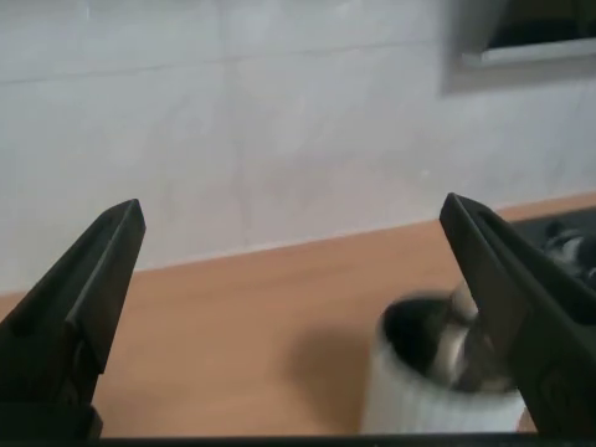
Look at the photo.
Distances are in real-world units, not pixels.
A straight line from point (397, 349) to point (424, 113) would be 61 cm long.
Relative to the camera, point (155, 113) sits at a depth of 70 cm.
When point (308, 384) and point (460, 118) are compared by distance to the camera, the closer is point (308, 384).
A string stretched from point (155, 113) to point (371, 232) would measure 55 cm.
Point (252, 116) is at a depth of 77 cm.
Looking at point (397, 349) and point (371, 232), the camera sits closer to point (397, 349).
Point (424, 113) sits 89 cm from the camera.
